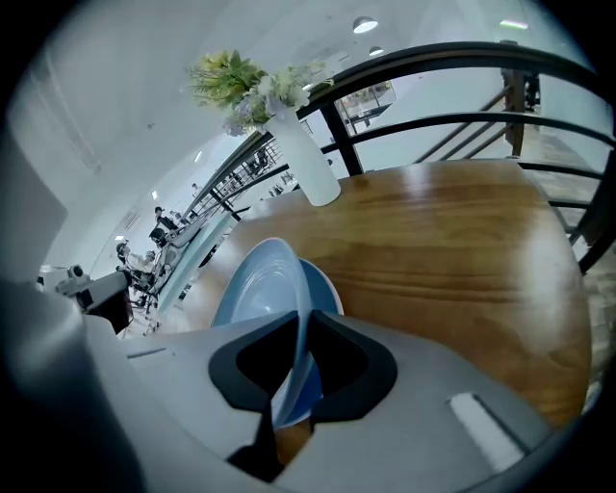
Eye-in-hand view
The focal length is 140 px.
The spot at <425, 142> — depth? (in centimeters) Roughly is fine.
129 cm
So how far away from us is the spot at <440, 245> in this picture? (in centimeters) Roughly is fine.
17 cm
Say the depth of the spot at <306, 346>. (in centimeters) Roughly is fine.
10 cm
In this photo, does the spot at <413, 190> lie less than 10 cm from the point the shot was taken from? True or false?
False
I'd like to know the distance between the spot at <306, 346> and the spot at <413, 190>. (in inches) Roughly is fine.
13 in
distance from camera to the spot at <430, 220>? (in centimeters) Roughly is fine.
19 cm
